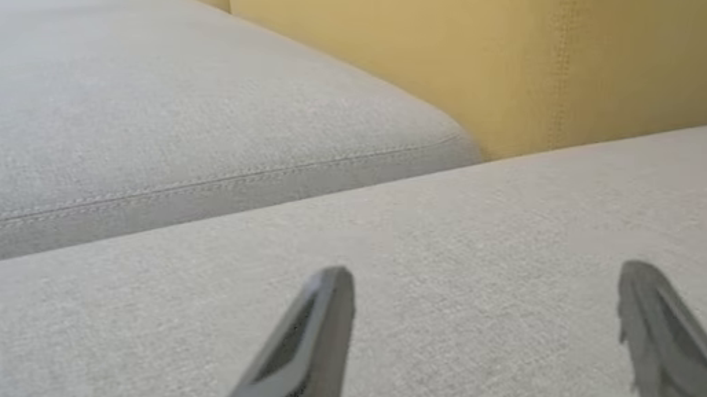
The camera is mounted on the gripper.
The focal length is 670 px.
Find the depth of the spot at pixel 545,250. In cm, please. 30.9cm
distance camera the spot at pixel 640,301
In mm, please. 90mm
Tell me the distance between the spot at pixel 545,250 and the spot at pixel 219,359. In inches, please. 6.1in
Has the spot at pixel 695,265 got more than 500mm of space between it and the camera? No
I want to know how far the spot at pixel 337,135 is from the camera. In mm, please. 623mm
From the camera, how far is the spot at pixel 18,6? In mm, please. 1164mm
